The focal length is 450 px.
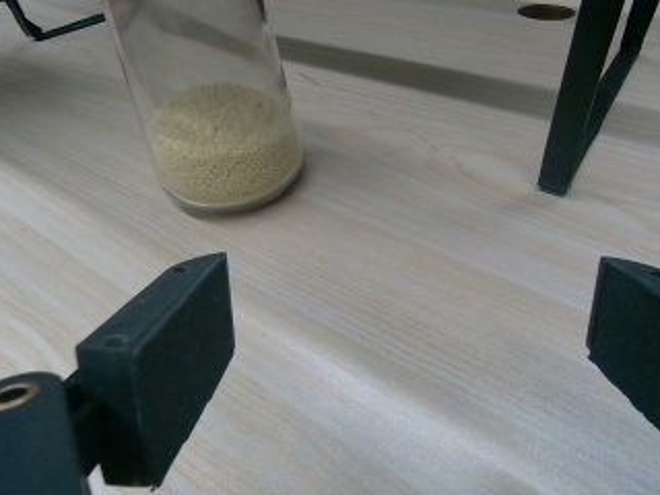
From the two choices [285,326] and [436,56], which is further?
[436,56]

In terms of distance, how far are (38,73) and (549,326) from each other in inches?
11.34

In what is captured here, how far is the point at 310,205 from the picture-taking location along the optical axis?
0.473ft

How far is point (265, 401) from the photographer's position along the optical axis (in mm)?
95

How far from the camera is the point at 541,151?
154mm

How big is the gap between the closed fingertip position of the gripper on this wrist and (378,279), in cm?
0.8

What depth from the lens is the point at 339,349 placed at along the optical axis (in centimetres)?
10.2

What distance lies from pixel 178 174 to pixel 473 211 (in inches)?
3.52

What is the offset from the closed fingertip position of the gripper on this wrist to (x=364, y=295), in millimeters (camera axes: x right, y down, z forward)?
(-10, 6, 2)

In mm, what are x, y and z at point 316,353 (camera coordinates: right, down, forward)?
(-3, 24, 102)

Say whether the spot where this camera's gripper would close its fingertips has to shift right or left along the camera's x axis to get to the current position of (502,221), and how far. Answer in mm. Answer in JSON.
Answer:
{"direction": "right", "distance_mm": 32}

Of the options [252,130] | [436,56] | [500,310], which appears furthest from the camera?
[436,56]

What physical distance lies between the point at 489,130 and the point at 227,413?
0.449 ft

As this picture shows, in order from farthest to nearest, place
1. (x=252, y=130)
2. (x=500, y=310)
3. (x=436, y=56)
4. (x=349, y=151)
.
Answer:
(x=436, y=56) → (x=349, y=151) → (x=252, y=130) → (x=500, y=310)

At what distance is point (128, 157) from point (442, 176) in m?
0.119

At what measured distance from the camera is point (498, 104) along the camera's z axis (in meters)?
0.185

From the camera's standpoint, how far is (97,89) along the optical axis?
235mm

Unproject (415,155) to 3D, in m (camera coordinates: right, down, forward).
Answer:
(0.031, -0.033, 0.160)

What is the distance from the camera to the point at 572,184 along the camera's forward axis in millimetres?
138

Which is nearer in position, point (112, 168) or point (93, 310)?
point (93, 310)

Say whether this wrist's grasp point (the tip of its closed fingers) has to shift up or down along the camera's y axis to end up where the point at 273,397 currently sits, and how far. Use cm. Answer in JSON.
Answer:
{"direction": "down", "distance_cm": 2.5}

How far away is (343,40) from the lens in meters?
0.262

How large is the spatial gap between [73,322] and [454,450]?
96 mm

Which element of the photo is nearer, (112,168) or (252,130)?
(252,130)

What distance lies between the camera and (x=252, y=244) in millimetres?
133

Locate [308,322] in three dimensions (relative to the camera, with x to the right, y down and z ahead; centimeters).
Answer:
(-0.5, 1.8, 10.9)

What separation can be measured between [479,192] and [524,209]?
1.5 centimetres
